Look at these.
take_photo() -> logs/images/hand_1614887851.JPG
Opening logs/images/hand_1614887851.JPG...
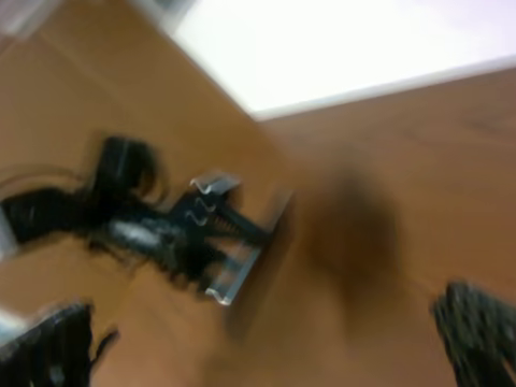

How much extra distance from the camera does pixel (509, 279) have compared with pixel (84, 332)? 0.218 metres.
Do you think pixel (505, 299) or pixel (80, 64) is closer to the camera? Pixel (505, 299).
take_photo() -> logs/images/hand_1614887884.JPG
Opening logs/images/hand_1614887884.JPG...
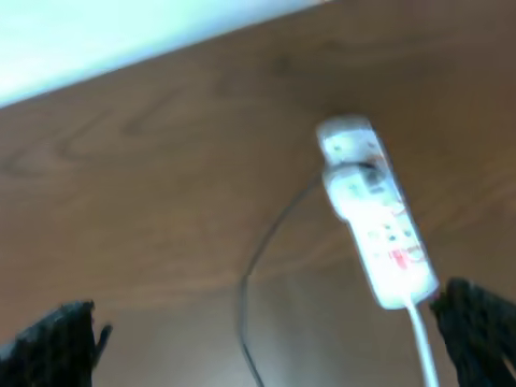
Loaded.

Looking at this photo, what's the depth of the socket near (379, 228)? 0.390 metres.
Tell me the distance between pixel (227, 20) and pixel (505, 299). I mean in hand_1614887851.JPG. 0.710 metres.
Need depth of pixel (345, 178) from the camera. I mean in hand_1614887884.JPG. 0.379 metres.
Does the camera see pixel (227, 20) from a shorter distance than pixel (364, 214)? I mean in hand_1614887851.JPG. No.
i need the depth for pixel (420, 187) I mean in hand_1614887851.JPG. 0.440 metres.
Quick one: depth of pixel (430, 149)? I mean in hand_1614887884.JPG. 0.429 metres.
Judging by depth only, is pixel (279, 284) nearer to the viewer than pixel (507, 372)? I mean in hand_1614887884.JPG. No.
